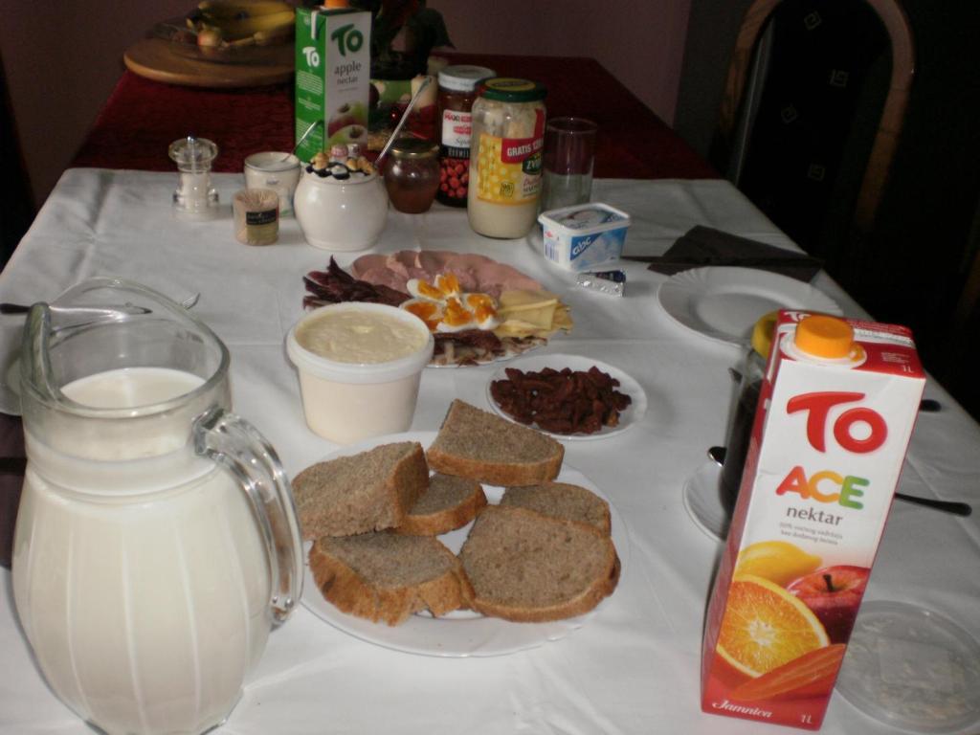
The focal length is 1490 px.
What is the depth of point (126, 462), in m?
0.954
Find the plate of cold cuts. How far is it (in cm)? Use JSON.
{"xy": [471, 281], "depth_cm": 154.7}
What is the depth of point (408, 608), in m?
1.086
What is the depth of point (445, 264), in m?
1.569
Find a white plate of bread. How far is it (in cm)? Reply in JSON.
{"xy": [449, 551], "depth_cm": 112.3}
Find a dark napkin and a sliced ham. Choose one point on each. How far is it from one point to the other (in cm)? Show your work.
Dark napkin: pixel (729, 254), depth ≈ 166.5 cm
Sliced ham: pixel (441, 263), depth ≈ 157.1 cm
Difference across the image ≈ 31.9 cm
Depth difference = 166.5 - 157.1 = 9.4 cm
Straight-line distance = sqrt(difference across the image^2 + depth difference^2) = sqrt(31.9^2 + 9.4^2) = 33.3 cm
